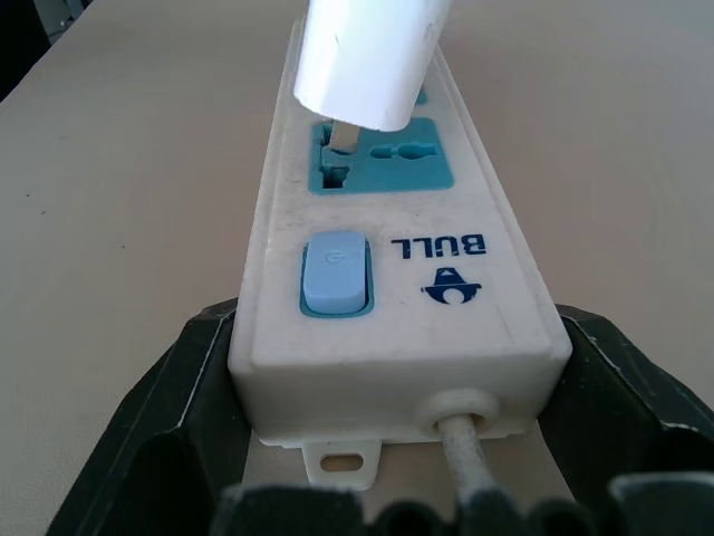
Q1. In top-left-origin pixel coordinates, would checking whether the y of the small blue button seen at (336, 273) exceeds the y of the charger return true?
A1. yes

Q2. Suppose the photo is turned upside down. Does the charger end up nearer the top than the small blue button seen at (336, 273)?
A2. no

